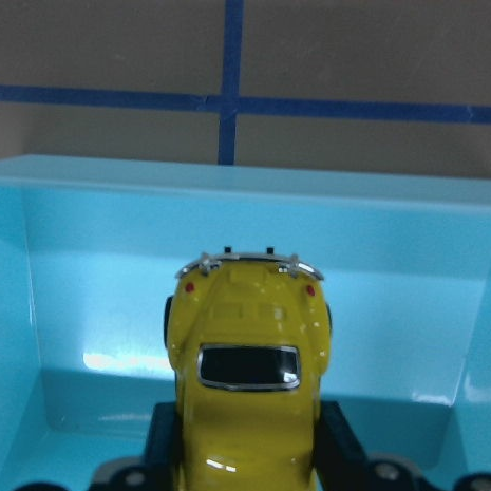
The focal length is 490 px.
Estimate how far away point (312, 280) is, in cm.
13.7
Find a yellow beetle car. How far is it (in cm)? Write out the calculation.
Location: (247, 317)
Edges: (176, 377), (319, 377)
Size in pixels = 319 − 176 = 143 px
Actual size ≈ 3.9 cm
Depth = focal length × actual size / size in pixels = 490 × 3.9 / 143 = 13.4 cm
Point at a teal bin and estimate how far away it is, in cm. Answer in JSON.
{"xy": [43, 259], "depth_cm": 33.6}
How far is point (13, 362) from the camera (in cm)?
32.9
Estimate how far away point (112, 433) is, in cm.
37.9
